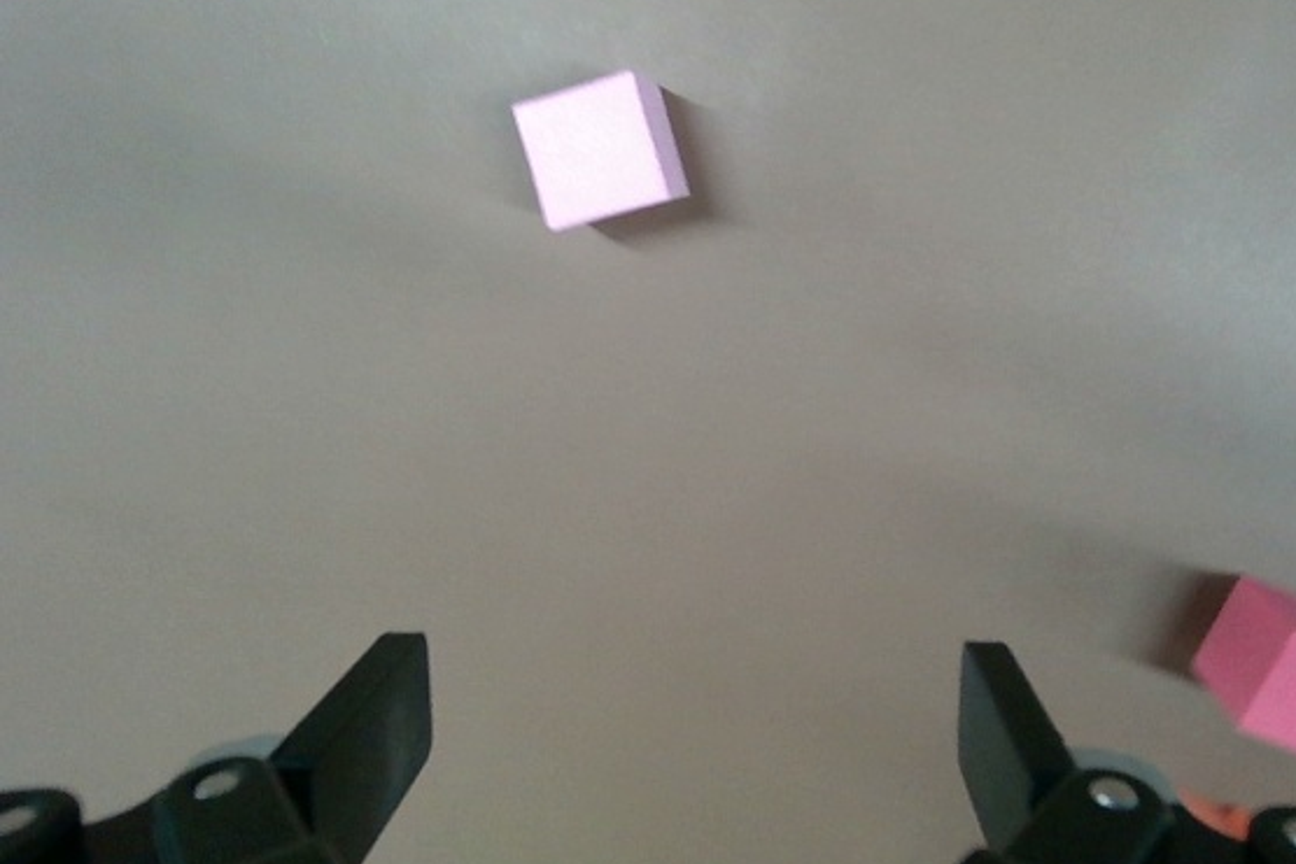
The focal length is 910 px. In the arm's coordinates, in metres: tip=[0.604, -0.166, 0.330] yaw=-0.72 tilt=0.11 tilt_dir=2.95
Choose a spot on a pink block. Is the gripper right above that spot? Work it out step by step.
Pink block: pixel (597, 138)
Spot straight below the gripper: (795, 372)
Gap right in the picture ≈ -0.086 m
Gap up in the picture ≈ 0.121 m
Picture right, in the arm's axes = (cos(yaw), sin(yaw)) = (cos(-0.72), sin(-0.72)) = (0.752, -0.659)
Picture up, in the arm's axes = (-sin(yaw), cos(yaw)) = (0.659, 0.752)
Move = gap right × picture right + gap up × picture up = -0.086 × (0.752, -0.659) + 0.121 × (0.659, 0.752) = (0.015, 0.148) m
Goal = tip + move = (0.604, -0.166) + (0.015, 0.148) = (0.619, -0.018) m
Distance to move = √(0.015² + 0.148²) = 0.149 m
Lined up (within 0.02 m)? 0.149 ≥ 0.02, so no
